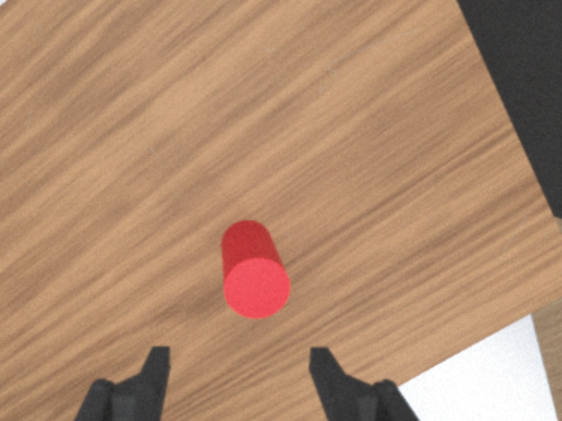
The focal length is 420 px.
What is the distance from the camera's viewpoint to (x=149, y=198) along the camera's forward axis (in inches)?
10.83

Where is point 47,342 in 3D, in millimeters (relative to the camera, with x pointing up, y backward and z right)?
(-99, -289, -176)

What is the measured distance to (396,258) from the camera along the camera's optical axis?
0.314 meters

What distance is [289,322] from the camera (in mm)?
315

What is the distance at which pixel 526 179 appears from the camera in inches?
12.34

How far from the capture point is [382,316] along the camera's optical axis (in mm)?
325

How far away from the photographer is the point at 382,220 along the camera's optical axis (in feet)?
1.001

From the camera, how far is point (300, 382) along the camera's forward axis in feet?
1.084

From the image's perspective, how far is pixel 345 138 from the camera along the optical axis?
287mm

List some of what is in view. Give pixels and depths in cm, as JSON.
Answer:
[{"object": "cylinder", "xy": [252, 270], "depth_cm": 22.1}]
